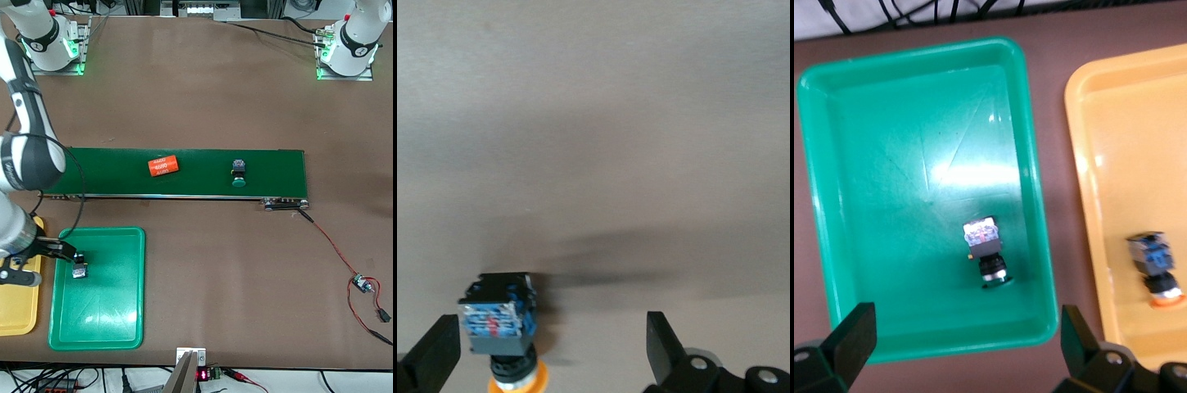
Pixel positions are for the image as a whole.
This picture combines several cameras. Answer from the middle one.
If I want the jaws centered on the orange button seen at (504, 323) vertically in the wrist view, how far up or down do I go? Tell me briefly.
Should be 0.2 cm down.
If I'm looking through this camera, how far away is the orange button seen at (504, 323)? Tell me briefly.
The depth is 16.4 cm.
Is it a move to the right to line the TCP up with the orange button seen at (504, 323)? Answer yes or no.
No.
